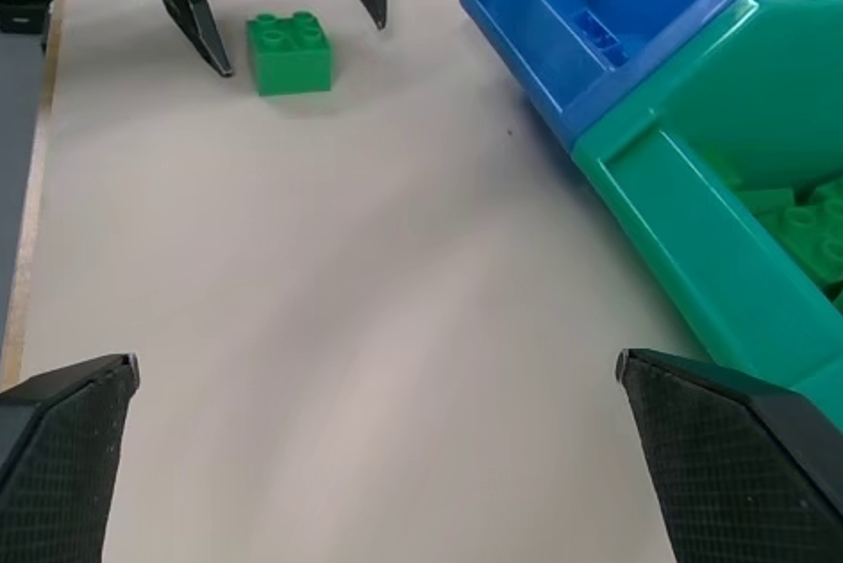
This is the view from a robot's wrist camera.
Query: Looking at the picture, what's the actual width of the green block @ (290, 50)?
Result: 3.3 centimeters.
